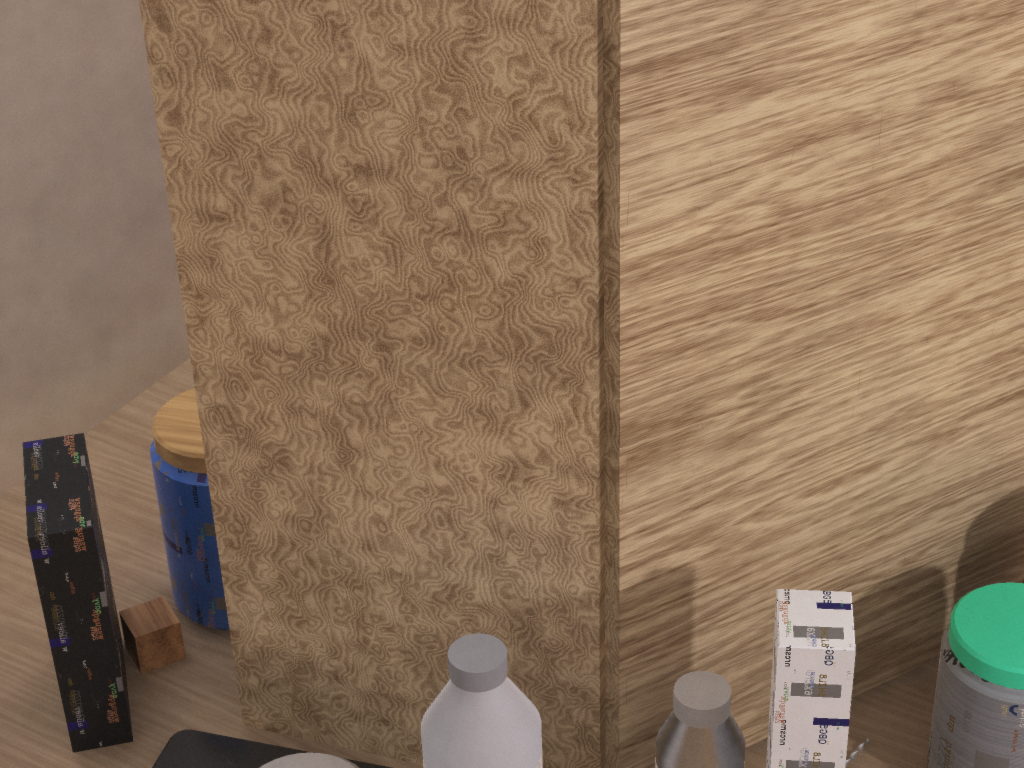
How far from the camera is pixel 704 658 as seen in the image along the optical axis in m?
1.08

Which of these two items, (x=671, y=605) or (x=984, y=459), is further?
(x=984, y=459)

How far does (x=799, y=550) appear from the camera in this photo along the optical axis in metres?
1.08

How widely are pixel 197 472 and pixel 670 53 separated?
1.494ft

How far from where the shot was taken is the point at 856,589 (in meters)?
1.12

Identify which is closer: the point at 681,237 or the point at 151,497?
the point at 681,237

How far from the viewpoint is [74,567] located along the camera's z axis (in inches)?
42.62

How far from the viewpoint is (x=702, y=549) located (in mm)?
1032

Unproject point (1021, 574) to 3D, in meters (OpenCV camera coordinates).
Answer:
(0.318, 0.119, 1.204)

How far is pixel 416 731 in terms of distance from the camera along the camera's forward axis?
112.4 centimetres

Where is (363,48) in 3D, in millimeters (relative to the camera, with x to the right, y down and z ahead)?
(-68, -155, 889)

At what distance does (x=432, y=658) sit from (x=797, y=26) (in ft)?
1.36

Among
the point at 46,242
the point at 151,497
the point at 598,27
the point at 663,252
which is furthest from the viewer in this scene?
the point at 46,242

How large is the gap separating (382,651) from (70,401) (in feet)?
1.83

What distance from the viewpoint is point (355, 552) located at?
3.486 ft

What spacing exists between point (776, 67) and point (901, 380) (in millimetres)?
231

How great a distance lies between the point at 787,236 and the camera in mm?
954

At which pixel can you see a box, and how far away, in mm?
(76, 591), 1092 mm
